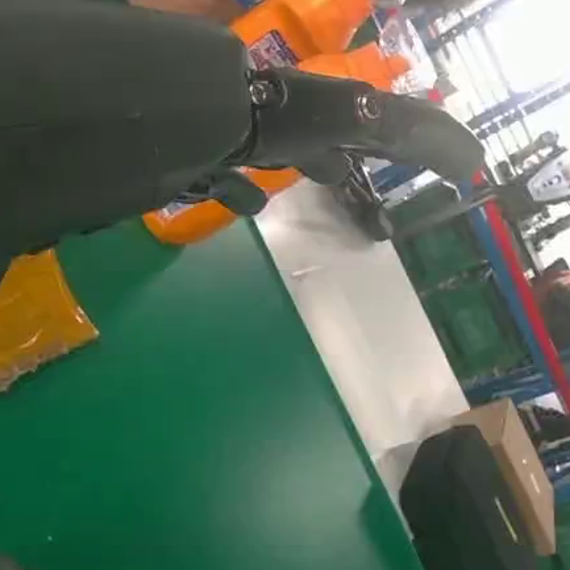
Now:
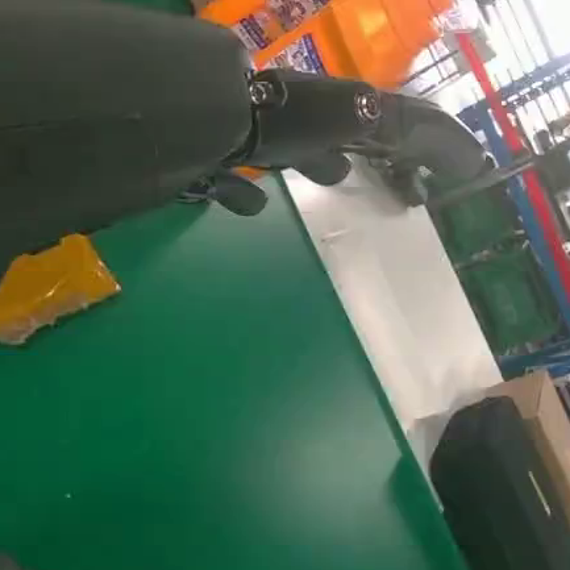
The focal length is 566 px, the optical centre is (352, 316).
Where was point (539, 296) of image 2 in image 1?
[503, 323]
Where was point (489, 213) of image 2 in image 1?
[453, 243]
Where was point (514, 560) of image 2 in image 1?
out of view
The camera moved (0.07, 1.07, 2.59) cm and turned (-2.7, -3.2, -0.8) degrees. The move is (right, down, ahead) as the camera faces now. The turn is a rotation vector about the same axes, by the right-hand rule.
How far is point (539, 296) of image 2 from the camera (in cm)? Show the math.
Match in image 1: (503, 323)
Lens distortion: small
Corrected for the turn = (503, 323) rotated by (2.7, 3.2, 0.8) degrees = (538, 299)
Parallax in y = 299 - 296 = 3 px, too small to triangulate
Depth ~ 221.4 cm
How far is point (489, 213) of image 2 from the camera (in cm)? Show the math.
Match in image 1: (453, 243)
Lens distortion: small
Corrected for the turn = (453, 243) rotated by (2.7, 3.2, 0.8) degrees = (488, 216)
Parallax in y = 216 - 213 = 3 px, too small to triangulate
Depth ~ 222.6 cm
